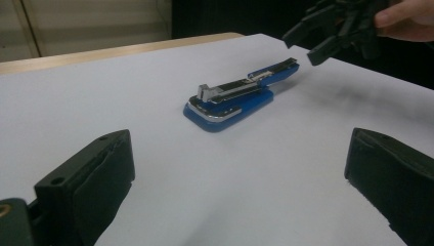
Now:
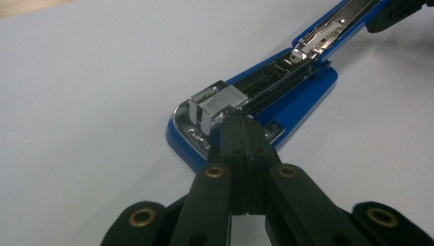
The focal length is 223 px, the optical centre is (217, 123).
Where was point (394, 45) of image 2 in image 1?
[312, 86]
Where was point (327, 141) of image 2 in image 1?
[265, 120]
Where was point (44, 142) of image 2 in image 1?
[122, 110]
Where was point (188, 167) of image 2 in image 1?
[194, 124]
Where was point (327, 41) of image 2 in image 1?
[264, 76]
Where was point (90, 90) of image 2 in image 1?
[142, 93]
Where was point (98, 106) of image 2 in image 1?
[147, 99]
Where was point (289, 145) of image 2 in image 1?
[245, 120]
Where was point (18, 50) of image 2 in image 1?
[100, 74]
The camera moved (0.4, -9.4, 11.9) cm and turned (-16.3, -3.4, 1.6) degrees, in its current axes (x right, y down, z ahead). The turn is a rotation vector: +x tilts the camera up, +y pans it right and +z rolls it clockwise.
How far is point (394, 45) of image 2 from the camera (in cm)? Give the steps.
Same point in image 1: (312, 86)
Lens distortion: small
Without the rotation = (312, 86) rotated by (16.3, 3.4, -1.6) degrees = (336, 10)
Shift in x = 336 - 394 = -58 px
Pixels from centre = 336 - 217 = 119 px
Depth = (focal length * move right - pixels from centre * move ahead) / shift = (223 * 0.4 - 119 * 11.9) / (-58) = (89.2 - 1416.1) / (-58) = -1326.9 / (-58) = 22.9 cm
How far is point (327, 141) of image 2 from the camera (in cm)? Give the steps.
Same point in image 1: (265, 120)
Lens distortion: small
Without the rotation = (265, 120) rotated by (16.3, 3.4, -1.6) degrees = (281, 52)
Shift in y = 52 - 141 = -89 px
Pixels from centre = 52 - 123 = -71 px
Depth = (focal length * move down - pixels from centre * move ahead) / shift = (223 * (-9.4) - (-71) * 11.9) / (-89) = (-2096.2 - (-844.9)) / (-89) = -1251.3 / (-89) = 14.1 cm
